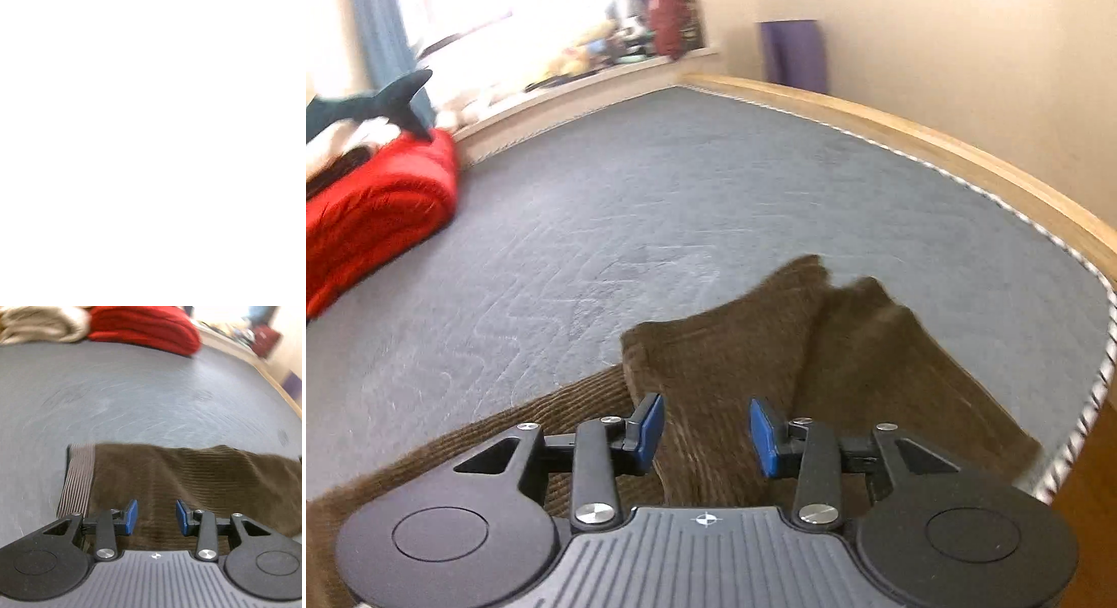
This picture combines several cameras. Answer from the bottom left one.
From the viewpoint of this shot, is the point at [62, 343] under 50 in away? Yes.
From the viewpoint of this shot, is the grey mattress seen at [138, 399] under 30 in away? Yes.
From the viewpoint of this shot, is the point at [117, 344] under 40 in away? Yes.
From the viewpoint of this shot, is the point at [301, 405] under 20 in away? No.
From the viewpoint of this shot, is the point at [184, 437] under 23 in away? Yes.
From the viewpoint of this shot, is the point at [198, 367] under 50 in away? Yes.
